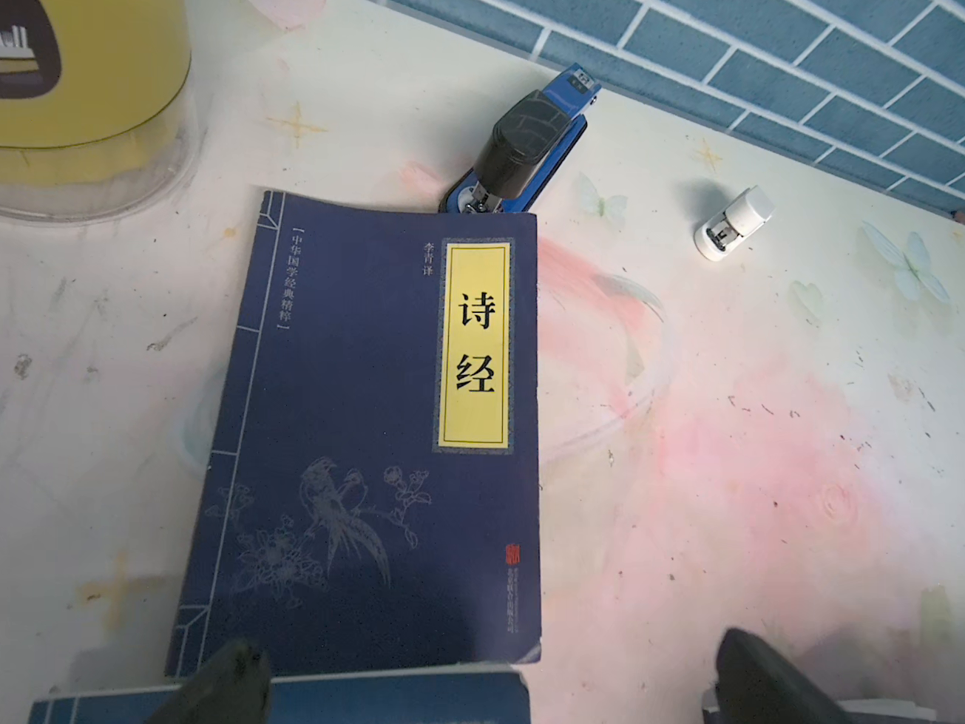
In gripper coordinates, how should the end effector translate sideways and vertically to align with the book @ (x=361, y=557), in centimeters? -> 4.9 centimeters to the left, 5.9 centimeters down
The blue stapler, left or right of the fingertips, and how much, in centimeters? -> 2.4 centimeters to the right
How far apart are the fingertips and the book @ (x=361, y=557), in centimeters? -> Around 10.7 centimeters
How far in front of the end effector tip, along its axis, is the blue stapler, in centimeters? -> Around 20.6 centimeters
